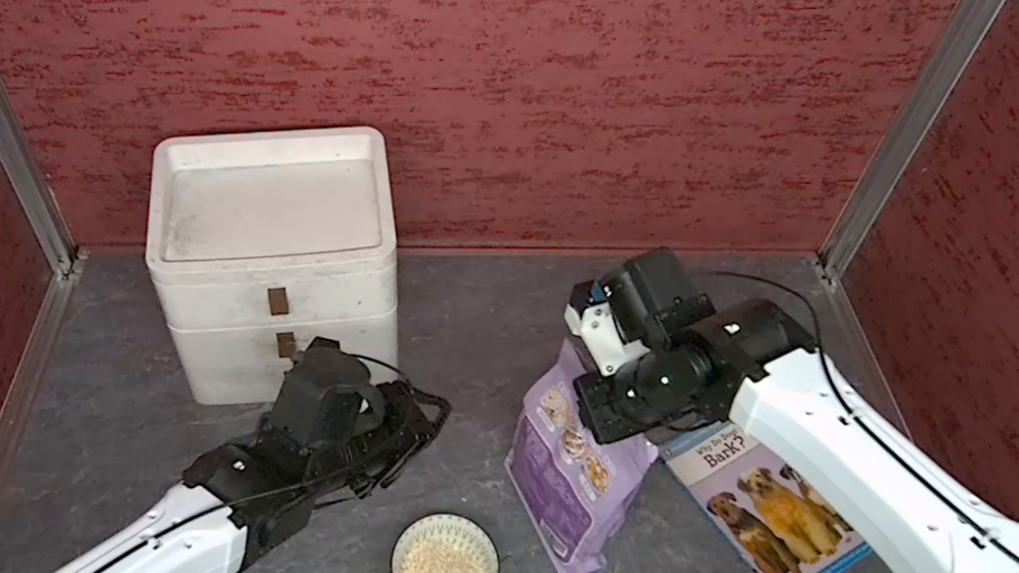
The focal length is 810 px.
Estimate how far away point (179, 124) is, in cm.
108.7
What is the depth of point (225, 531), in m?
0.550
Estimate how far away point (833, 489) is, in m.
0.514
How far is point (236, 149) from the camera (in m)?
0.975
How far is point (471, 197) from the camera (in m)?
1.188
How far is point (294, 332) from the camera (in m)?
0.962
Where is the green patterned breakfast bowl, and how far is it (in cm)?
(443, 564), 86.6 cm
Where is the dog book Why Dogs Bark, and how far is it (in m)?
(772, 537), 0.926 m
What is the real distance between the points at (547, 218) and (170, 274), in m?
0.590
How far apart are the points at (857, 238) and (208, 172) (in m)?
0.947
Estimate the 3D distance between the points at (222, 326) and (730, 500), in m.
0.638
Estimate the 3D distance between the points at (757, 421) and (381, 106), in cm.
68.5
